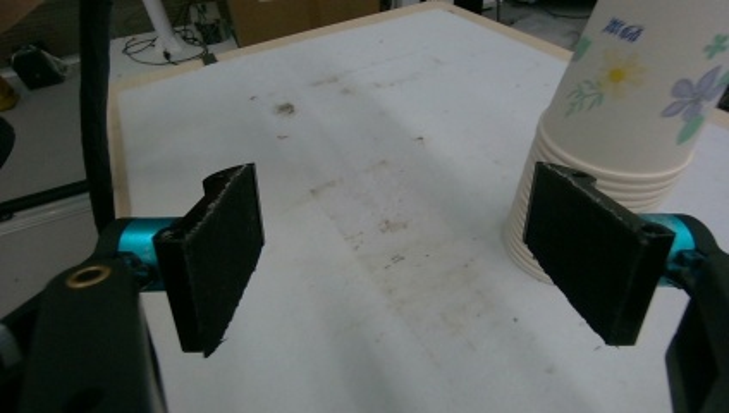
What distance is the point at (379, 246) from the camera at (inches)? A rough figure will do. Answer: 11 in
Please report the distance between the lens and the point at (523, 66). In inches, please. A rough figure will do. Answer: 18 in
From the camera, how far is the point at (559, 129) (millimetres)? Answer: 185 mm
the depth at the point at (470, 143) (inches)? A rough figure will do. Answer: 14 in
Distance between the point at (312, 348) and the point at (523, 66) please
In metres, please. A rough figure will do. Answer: 0.42 m
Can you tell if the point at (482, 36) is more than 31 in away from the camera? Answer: No
